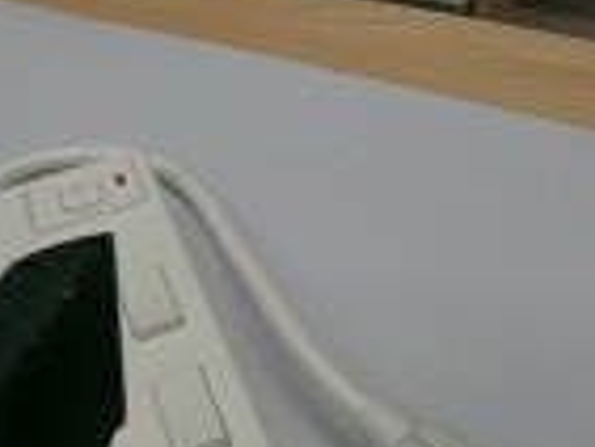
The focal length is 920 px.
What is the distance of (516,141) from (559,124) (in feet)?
0.063

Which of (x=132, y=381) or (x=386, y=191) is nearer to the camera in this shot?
(x=132, y=381)

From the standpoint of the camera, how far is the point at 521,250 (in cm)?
29.7

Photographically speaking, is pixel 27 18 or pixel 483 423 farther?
pixel 27 18

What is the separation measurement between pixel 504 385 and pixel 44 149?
0.692 feet

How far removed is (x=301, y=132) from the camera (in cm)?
36.1

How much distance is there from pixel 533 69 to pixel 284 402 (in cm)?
22.6

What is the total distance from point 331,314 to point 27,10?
0.896 ft

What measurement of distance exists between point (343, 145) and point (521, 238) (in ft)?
0.270

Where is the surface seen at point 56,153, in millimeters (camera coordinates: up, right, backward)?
(27, -92, -355)

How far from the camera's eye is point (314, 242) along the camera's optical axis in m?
0.311

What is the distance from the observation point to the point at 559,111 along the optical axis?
15.30 inches

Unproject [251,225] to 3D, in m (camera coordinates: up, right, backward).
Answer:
(-0.001, -0.016, -0.321)

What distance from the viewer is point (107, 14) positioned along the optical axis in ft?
1.641

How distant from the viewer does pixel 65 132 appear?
0.379 meters

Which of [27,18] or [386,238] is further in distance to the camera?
[27,18]

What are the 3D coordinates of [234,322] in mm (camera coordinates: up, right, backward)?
(-31, -19, -287)

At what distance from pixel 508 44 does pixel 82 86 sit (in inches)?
7.81

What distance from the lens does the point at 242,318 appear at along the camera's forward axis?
288mm

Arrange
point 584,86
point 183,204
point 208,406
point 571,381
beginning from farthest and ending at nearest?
point 584,86 > point 183,204 > point 571,381 > point 208,406

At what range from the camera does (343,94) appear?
378mm

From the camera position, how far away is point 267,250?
0.311 metres

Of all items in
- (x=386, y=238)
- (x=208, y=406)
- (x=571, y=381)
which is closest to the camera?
(x=208, y=406)
